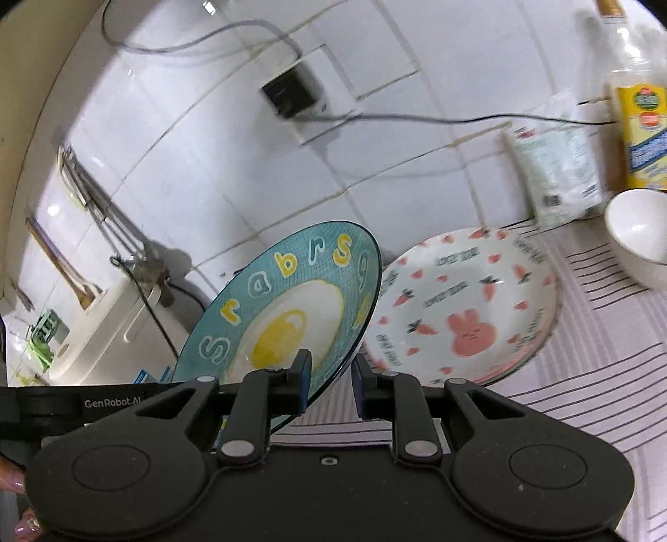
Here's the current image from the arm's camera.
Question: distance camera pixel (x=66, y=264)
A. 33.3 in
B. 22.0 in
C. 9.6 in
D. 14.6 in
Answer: B

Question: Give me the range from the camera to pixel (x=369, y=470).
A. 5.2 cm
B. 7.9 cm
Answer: A

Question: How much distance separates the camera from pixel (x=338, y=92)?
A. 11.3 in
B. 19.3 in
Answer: A

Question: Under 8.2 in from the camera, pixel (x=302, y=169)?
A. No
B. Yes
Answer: A

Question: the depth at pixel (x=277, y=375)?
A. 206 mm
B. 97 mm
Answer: B

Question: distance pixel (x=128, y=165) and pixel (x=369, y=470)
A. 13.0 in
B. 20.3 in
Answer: B

